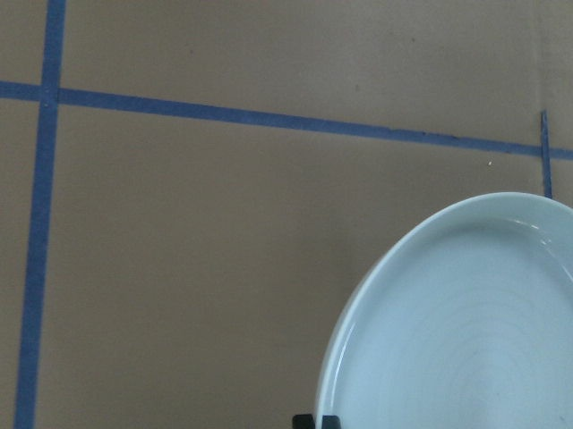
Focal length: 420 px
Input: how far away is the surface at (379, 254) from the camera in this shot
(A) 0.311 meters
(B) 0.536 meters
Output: A
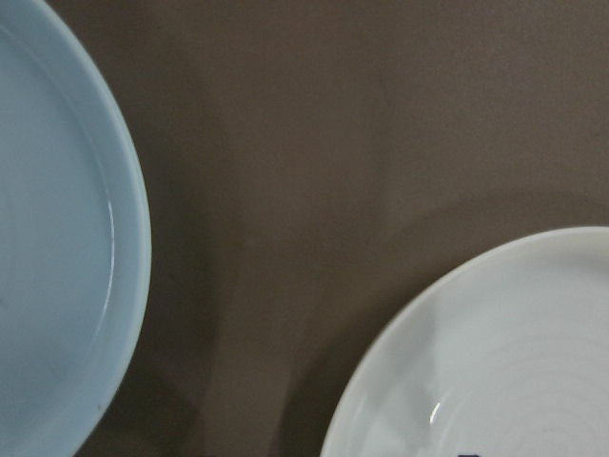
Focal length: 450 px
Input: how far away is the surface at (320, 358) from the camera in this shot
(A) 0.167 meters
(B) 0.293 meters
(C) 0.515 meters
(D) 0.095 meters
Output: A
